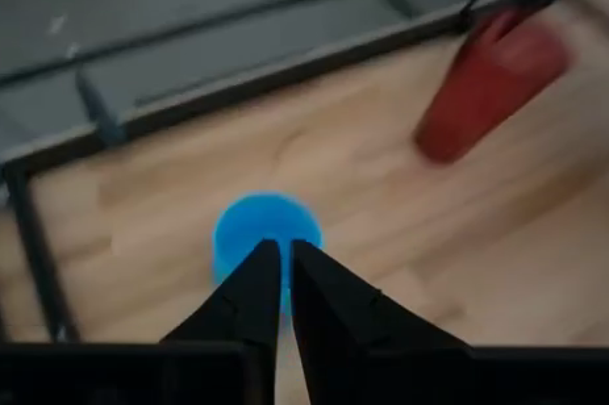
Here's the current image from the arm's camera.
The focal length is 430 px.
Prompt: If a right-to-left scan line sweeps across the photo, does it pass the gripper before or after the red tumbler near [513, 57]?
A: after
B: before
Response: A

Prompt: After spinning the image half a turn, is the red tumbler near [513, 57] on the right-hand side?
A: yes
B: no
Response: B

